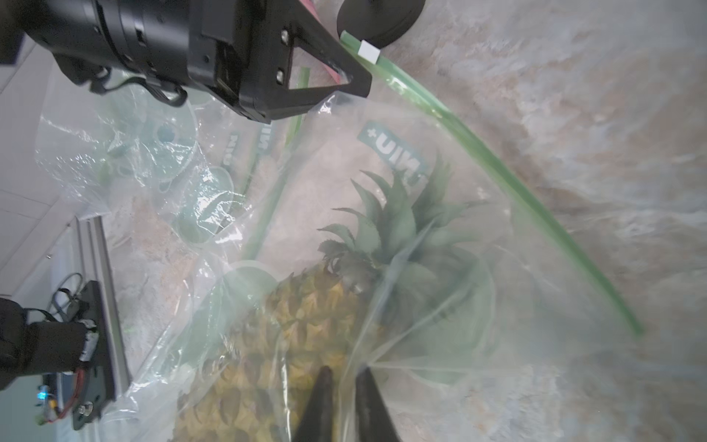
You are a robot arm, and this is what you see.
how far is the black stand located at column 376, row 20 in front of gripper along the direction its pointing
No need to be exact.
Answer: About 32 centimeters.
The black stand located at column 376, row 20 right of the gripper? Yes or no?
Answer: Yes.
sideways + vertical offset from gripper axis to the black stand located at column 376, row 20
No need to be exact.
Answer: Right 4 centimeters, up 17 centimeters.
